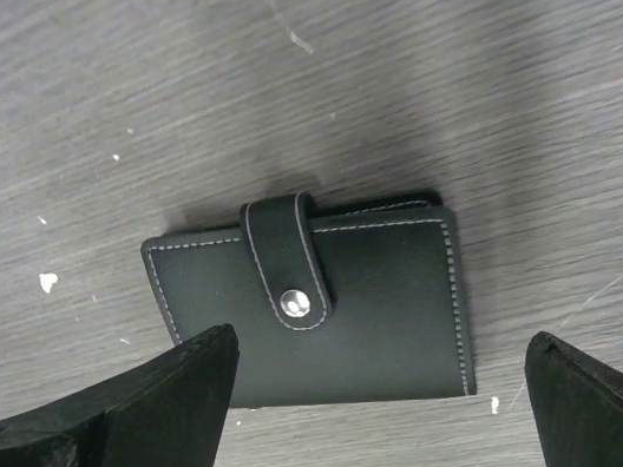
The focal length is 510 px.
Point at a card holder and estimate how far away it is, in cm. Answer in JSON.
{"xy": [334, 283], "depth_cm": 16.1}
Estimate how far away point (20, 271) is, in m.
0.202
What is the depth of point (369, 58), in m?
0.146
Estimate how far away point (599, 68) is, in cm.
13.8
